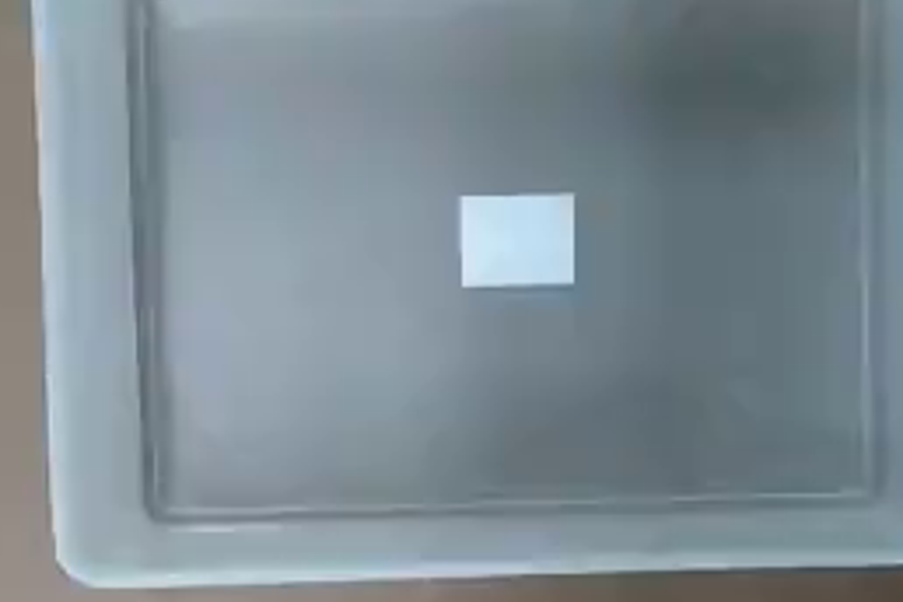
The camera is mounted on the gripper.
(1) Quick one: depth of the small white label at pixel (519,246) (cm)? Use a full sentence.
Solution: From the look of it, the small white label at pixel (519,246) is 54.8 centimeters from the camera.
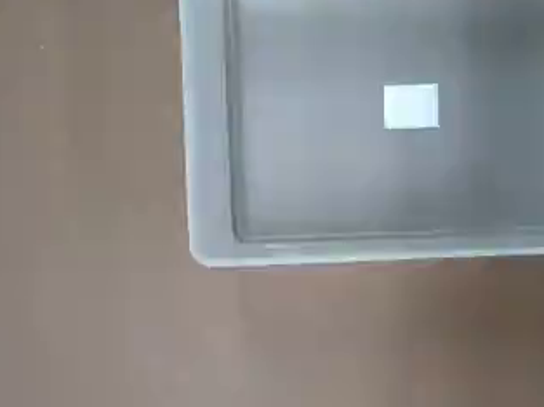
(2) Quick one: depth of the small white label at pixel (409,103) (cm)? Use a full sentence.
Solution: From the look of it, the small white label at pixel (409,103) is 56.8 centimeters from the camera.
